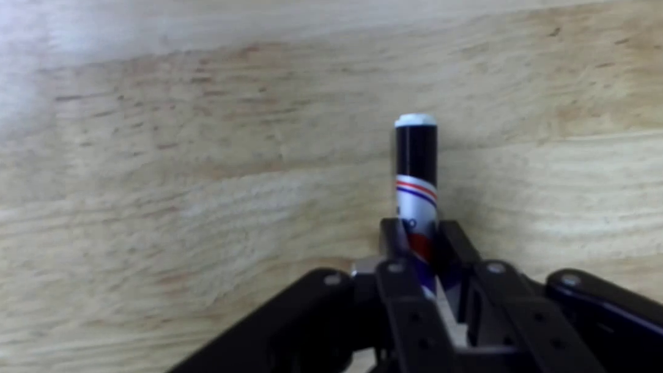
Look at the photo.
the marker at (416, 198) camera range:
16.4 centimetres.
depth to point (107, 147):
18.2 centimetres.
Distance (point (203, 359), the marker at (416, 198)):
9.8 centimetres.
point (429, 358) distance from viewpoint:
8.3 centimetres.
line length point (107, 147) to point (429, 358):
15.4 centimetres.
point (58, 242) distance from point (446, 171):
15.9 centimetres.
point (58, 242) depth (from camera):
18.3 centimetres.
camera range to point (446, 171):
18.0 centimetres.
